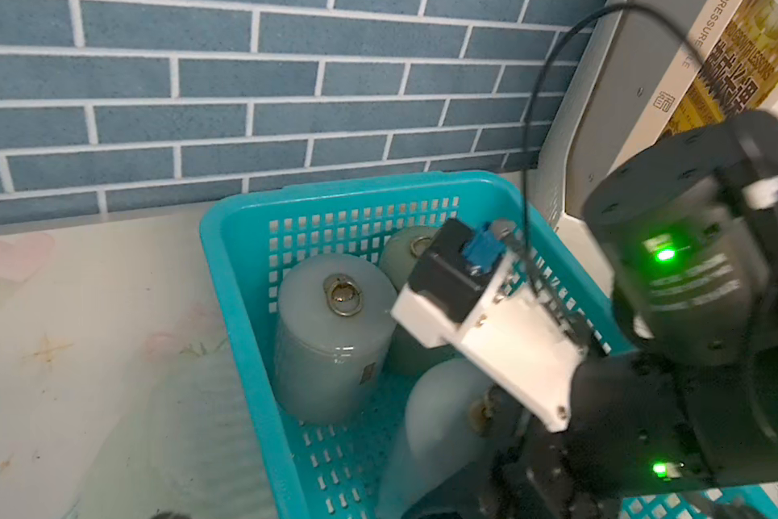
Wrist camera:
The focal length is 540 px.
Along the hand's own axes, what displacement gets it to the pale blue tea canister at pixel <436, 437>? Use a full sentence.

Move the gripper 0.8 cm to the left, 13.3 cm down and 13.4 cm forward.

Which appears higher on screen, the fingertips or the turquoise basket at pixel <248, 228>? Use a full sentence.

The turquoise basket at pixel <248, 228> is higher in the shot.

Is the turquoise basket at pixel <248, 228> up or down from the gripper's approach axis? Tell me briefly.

You'd move down.

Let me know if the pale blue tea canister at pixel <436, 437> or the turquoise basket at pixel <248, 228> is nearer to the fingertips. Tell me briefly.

Looks like the pale blue tea canister.

